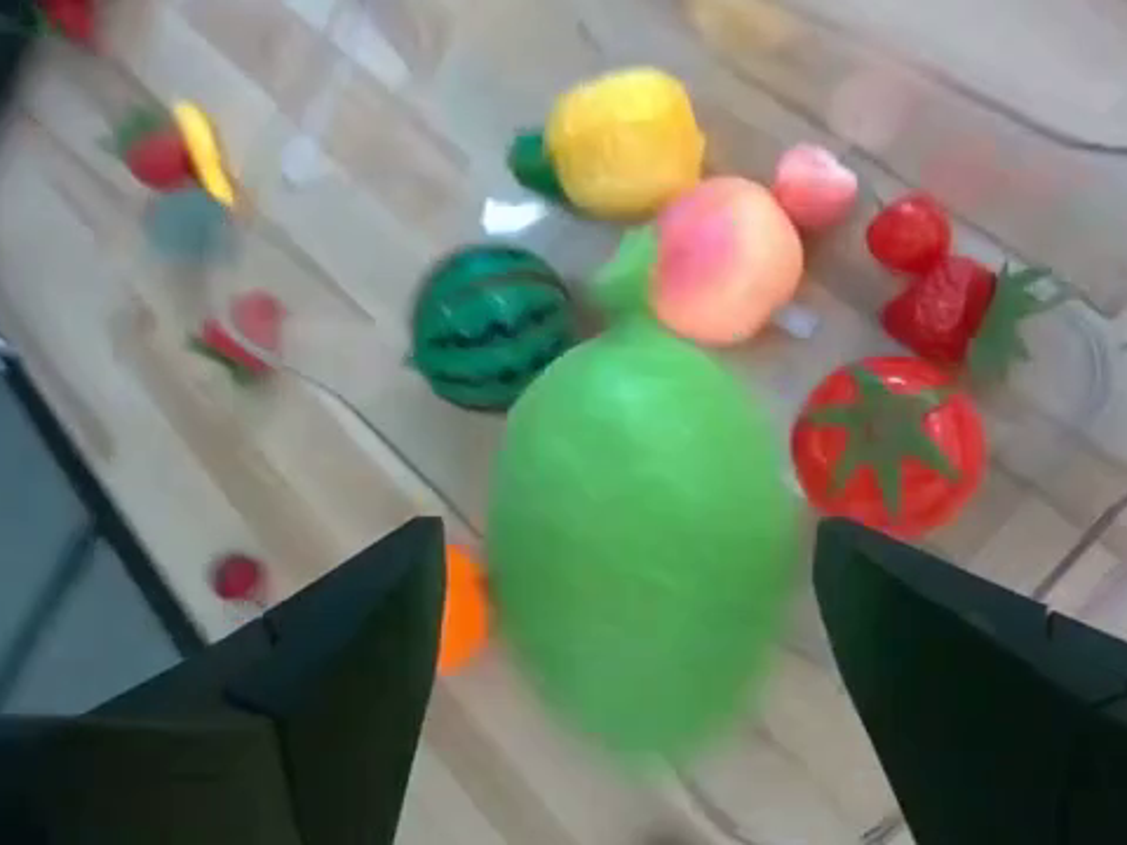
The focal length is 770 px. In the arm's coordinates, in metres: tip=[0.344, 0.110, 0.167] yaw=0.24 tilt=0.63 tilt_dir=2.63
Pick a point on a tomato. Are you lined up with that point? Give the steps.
Tomato: pixel (888, 433)
Spot straight below the gripper: (850, 499)
Offset right in the image ≈ 0.018 m
Offset up in the image ≈ 0.021 m
Image right, in the arm's axes = (cos(yaw), sin(yaw)) = (cos(0.24), sin(0.24)) = (0.971, 0.238)
Image up, in the arm's axes = (-sin(yaw), cos(yaw)) = (-0.238, 0.971)
Move = offset right · image right + offset up · image up = 0.018 · (0.971, 0.238) + 0.021 · (-0.238, 0.971) = (0.012, 0.025) m
Goal = tip + move = (0.344, 0.110) + (0.012, 0.025) = (0.356, 0.135) m
Distance to move = √(0.012² + 0.025²) = 0.028 m
Lined up (within 0.02 m)? 0.028 ≥ 0.02, so no
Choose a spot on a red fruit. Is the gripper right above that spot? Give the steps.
Red fruit: pixel (907, 235)
Spot straight below the gripper: (850, 499)
Offset right in the image ≈ 0.021 m
Offset up in the image ≈ 0.083 m
Image right, in the arm's axes = (cos(yaw), sin(yaw)) = (cos(0.24), sin(0.24)) = (0.971, 0.238)
Image up, in the arm's axes = (-sin(yaw), cos(yaw)) = (-0.238, 0.971)
Move = offset right · image right + offset up · image up = 0.021 · (0.971, 0.238) + 0.083 · (-0.238, 0.971) = (0.001, 0.086) m
Goal = tip + move = (0.344, 0.110) + (0.001, 0.086) = (0.345, 0.196) m
Distance to move = √(0.001² + 0.086²) = 0.086 m
Lined up (within 0.02 m)? 0.086 ≥ 0.02, so no
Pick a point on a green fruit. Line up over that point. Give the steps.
Green fruit: pixel (491, 327)
Spot straight below the gripper: (850, 499)
Offset right in the image ≈ -0.108 m
Offset up in the image ≈ 0.058 m
Image right, in the arm's axes = (cos(yaw), sin(yaw)) = (cos(0.24), sin(0.24)) = (0.971, 0.238)
Image up, in the arm's axes = (-sin(yaw), cos(yaw)) = (-0.238, 0.971)
Move = offset right · image right + offset up · image up = -0.108 · (0.971, 0.238) + 0.058 · (-0.238, 0.971) = (-0.119, 0.031) m
Goal = tip + move = (0.344, 0.110) + (-0.119, 0.031) = (0.225, 0.141) m
Distance to move = √((-0.119)² + 0.031²) = 0.123 m
Lined up to begin with (within 0.02 m)? 0.123 ≥ 0.02, so no
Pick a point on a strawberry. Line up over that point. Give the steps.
Strawberry: pixel (257, 313)
Spot straight below the gripper: (850, 499)
Offset right in the image ≈ -0.285 m
Offset up in the image ≈ 0.087 m
Image right, in the arm's axes = (cos(yaw), sin(yaw)) = (cos(0.24), sin(0.24)) = (0.971, 0.238)
Image up, in the arm's axes = (-sin(yaw), cos(yaw)) = (-0.238, 0.971)
Move = offset right · image right + offset up · image up = -0.285 · (0.971, 0.238) + 0.087 · (-0.238, 0.971) = (-0.297, 0.017) m
Goal = tip + move = (0.344, 0.110) + (-0.297, 0.017) = (0.047, 0.127) m
Distance to move = √((-0.297)² + 0.017²) = 0.297 m
Lined up to begin with (within 0.02 m)? 0.297 ≥ 0.02, so no
